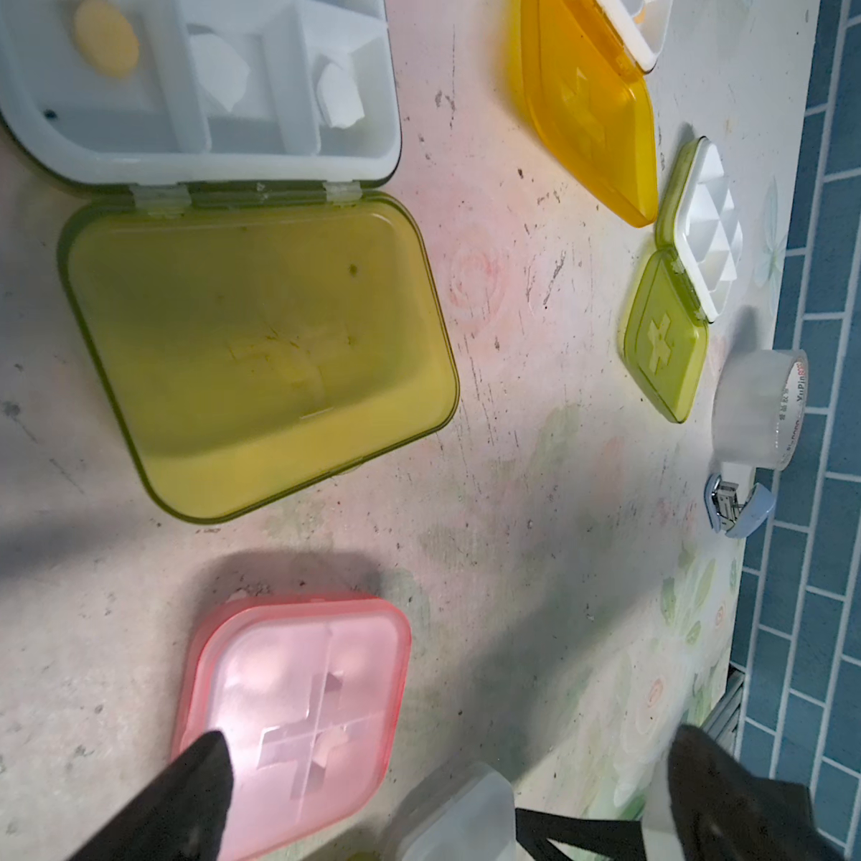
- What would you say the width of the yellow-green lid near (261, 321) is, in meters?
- 0.098 m
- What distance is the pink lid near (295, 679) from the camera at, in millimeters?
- 144 mm
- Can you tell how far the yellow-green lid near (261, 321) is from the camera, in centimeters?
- 13.5 cm
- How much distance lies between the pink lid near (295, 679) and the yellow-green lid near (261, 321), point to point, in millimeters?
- 98 mm
